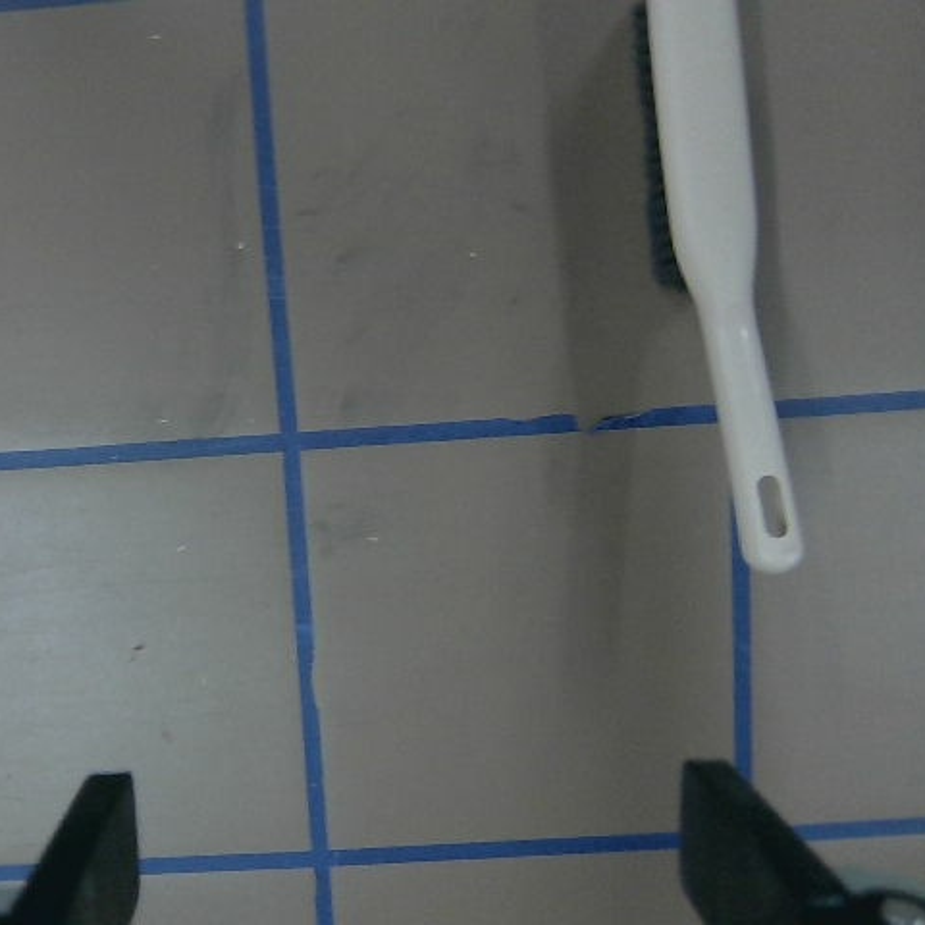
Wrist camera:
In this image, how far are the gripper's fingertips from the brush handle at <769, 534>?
About 0.294 m straight-line.
